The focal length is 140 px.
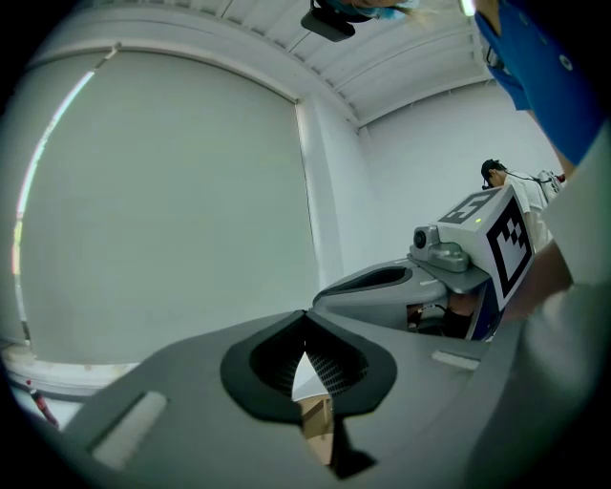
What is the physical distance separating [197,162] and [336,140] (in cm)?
125.7

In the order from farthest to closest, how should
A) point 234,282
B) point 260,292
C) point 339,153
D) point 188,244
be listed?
1. point 339,153
2. point 260,292
3. point 234,282
4. point 188,244

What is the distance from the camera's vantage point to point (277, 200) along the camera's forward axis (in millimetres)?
952

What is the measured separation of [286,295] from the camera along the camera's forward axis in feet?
2.940

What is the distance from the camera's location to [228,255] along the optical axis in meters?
0.684

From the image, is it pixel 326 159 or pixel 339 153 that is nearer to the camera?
pixel 326 159

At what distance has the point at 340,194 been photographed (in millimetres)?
1116

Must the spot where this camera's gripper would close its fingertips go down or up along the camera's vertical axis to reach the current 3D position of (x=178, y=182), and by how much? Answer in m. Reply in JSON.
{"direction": "up", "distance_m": 0.339}

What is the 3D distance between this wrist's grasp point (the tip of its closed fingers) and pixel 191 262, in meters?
0.693

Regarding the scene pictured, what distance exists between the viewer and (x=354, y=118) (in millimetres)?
1661

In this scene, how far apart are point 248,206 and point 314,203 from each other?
557 mm

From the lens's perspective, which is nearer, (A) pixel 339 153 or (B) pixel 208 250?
(B) pixel 208 250

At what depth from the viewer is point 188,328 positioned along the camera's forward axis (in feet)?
1.588

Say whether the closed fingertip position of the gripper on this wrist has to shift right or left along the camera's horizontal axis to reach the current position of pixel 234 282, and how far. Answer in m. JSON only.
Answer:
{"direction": "left", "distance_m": 0.378}

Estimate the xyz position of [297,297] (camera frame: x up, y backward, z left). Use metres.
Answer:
(-0.385, -0.953, 0.059)

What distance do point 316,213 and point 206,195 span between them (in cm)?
79.1

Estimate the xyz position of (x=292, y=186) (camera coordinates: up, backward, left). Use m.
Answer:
(0.428, -1.071, 0.103)

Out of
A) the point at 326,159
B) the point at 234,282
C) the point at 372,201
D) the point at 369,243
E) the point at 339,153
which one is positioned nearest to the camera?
the point at 234,282

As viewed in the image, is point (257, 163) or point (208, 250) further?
point (257, 163)

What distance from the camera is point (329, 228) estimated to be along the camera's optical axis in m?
1.083

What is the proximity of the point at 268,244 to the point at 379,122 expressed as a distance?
2378mm

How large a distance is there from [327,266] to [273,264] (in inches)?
17.41

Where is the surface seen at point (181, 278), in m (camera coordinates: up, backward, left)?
(-0.163, -0.512, 0.551)

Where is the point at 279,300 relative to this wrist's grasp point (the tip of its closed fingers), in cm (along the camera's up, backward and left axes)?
(-31.3, -74.2, 17.4)

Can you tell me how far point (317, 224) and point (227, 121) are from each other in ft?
3.288

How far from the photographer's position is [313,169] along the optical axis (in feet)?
3.791

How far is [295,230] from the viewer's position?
1032 millimetres
